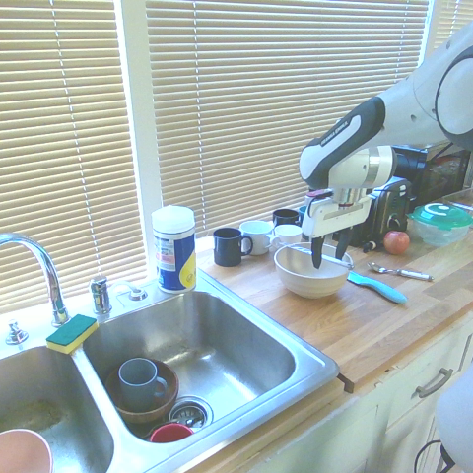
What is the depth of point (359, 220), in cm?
92.9
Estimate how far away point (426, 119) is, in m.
0.511
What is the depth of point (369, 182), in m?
0.734
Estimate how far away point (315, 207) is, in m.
0.837
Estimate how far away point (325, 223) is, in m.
0.862
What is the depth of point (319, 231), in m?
0.861
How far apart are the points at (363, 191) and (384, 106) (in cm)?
33.1
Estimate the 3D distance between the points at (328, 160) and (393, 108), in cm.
14.5
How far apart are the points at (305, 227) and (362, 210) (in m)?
0.171
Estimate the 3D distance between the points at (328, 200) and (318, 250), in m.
0.121
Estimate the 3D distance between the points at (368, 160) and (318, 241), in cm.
23.3
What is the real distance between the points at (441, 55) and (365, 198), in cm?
46.5
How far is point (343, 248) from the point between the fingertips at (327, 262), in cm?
5.2
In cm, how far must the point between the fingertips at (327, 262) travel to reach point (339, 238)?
6.6
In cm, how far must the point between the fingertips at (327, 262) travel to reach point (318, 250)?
7.8
